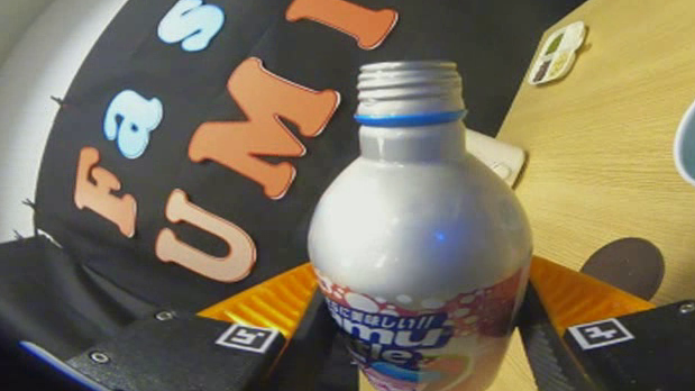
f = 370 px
Q: Give the pixel coordinates of the glossy metal bottle.
A: (418, 237)
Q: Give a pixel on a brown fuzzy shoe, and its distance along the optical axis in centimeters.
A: No brown fuzzy shoe visible.
Q: For this image, determine the depth of pixel (569, 73).
A: About 39.3 centimetres.
Q: How far away does pixel (229, 135) sit from the point where this was shot?
A: About 76.8 centimetres.
